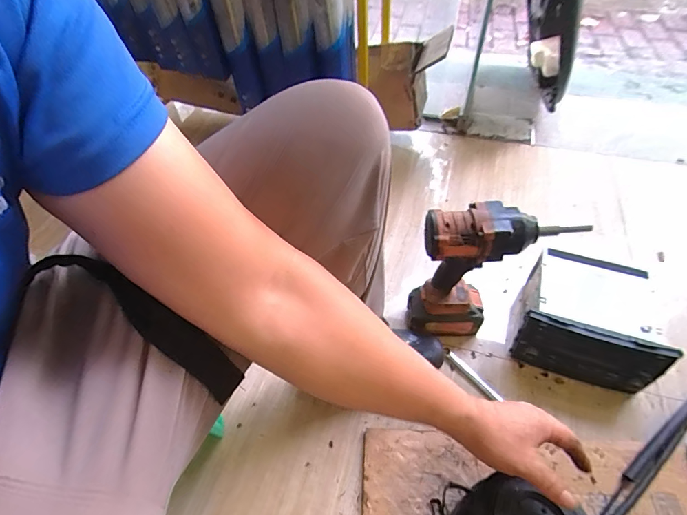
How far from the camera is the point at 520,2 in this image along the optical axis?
231.9 cm

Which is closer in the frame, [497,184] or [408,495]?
[408,495]

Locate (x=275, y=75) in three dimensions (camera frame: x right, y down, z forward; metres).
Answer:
(-0.143, -0.385, 0.817)

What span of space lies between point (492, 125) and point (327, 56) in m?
0.628

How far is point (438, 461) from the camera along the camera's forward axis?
59.3 cm

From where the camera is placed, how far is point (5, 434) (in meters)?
0.224

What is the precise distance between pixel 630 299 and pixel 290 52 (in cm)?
78.6

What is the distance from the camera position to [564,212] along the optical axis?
95.2 centimetres

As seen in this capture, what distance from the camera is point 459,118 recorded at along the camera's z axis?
3.782 ft

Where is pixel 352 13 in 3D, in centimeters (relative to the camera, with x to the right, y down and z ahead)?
(1.8, -48.4, 76.7)

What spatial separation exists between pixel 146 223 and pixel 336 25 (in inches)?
26.49

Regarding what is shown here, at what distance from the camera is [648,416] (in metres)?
0.626

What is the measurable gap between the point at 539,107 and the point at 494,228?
911 millimetres

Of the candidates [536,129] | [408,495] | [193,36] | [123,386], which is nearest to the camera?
[123,386]

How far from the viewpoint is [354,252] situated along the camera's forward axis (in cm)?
36.5

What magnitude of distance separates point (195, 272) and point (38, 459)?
0.138 meters

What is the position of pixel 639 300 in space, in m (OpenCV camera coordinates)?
(0.509, 0.074, 0.666)

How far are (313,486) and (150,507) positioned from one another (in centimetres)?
38.6

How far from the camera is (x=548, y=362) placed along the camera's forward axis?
2.168ft

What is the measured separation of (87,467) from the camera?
0.776ft

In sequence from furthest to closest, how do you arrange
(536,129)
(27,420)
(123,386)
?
1. (536,129)
2. (123,386)
3. (27,420)

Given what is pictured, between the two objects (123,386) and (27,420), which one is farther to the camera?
(123,386)
